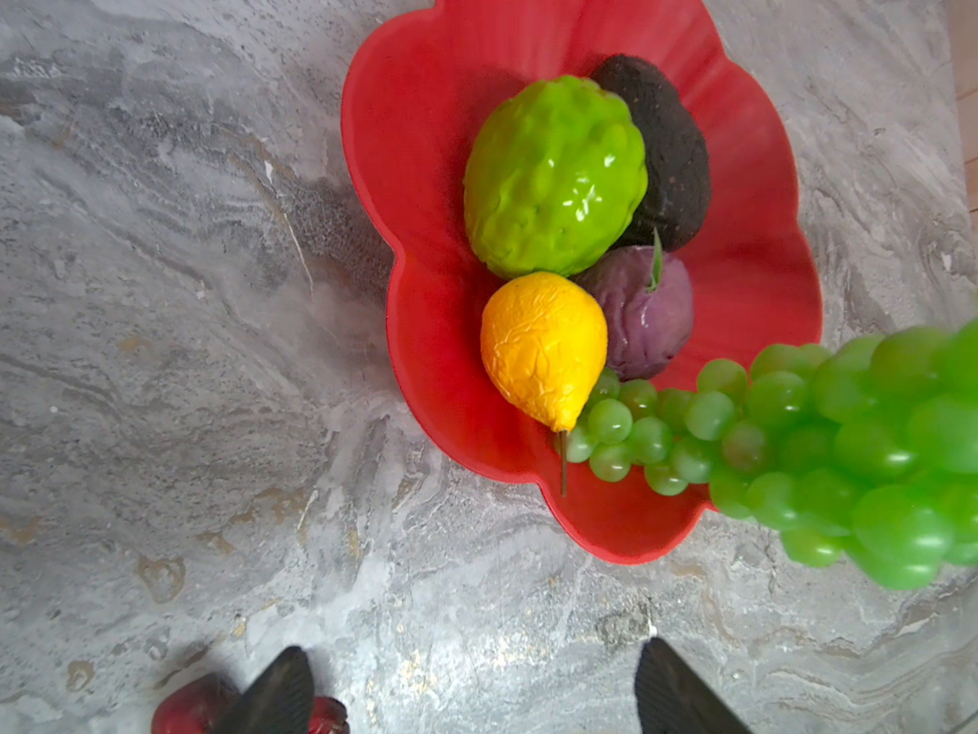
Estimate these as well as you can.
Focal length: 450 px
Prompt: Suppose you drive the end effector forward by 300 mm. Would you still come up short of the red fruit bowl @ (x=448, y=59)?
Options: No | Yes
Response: No

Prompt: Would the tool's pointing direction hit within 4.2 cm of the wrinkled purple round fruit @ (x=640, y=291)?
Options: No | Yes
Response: No

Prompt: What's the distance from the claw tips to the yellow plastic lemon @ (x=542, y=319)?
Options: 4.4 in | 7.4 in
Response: 4.4 in

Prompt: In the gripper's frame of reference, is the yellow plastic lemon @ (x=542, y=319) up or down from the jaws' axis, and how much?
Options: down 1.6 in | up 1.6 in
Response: up 1.6 in

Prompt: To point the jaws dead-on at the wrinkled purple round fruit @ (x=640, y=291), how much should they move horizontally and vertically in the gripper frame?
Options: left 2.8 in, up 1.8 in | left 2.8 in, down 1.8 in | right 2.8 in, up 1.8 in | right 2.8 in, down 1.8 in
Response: right 2.8 in, up 1.8 in

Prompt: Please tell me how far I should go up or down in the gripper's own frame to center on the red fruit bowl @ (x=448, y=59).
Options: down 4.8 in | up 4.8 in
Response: up 4.8 in

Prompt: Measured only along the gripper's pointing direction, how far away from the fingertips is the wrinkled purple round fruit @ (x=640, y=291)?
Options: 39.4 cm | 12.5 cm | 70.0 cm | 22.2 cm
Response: 12.5 cm

